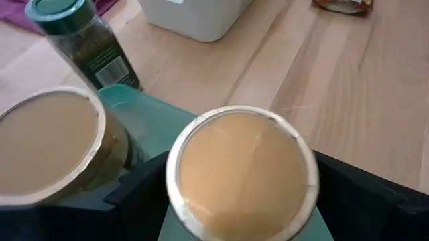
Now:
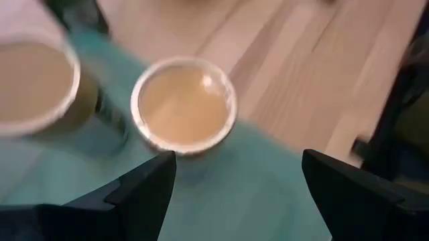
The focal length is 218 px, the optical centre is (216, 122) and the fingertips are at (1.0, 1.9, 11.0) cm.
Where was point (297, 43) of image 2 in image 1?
[339, 63]
